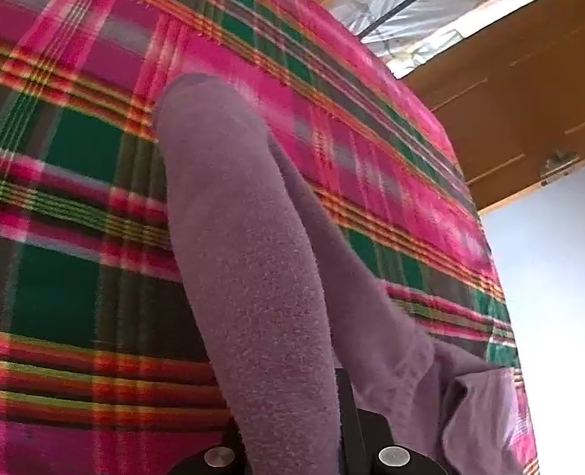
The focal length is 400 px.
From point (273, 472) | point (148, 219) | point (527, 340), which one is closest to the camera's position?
point (273, 472)

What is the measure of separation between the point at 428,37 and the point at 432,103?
42.2 centimetres

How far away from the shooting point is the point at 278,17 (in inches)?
16.23

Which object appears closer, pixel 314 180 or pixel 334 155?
pixel 314 180

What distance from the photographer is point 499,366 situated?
357 millimetres

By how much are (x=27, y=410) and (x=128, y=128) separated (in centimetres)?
14.7

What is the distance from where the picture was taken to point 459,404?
27.3cm

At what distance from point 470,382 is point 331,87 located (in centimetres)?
33.0

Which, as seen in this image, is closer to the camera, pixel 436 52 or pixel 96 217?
pixel 96 217

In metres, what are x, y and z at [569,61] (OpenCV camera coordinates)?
(1.193, -0.820, 1.313)

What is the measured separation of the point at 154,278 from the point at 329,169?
0.654 ft

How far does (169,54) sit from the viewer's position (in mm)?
245

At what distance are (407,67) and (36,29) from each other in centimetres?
225.5

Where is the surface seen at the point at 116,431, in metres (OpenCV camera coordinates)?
(-0.069, 0.072, 0.129)

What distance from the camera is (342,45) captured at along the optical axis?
0.53 meters

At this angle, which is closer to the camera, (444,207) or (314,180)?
(314,180)

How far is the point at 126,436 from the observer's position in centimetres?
13.0

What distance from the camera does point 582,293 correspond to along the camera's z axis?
1300 mm

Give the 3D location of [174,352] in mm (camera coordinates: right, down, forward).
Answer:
(-52, 49, 163)

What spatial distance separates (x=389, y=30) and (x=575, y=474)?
7.417ft

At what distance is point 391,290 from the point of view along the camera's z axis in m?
0.32

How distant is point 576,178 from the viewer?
141.0cm

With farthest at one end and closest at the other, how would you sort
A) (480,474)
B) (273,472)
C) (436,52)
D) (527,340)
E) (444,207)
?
(436,52) > (527,340) > (444,207) > (480,474) > (273,472)
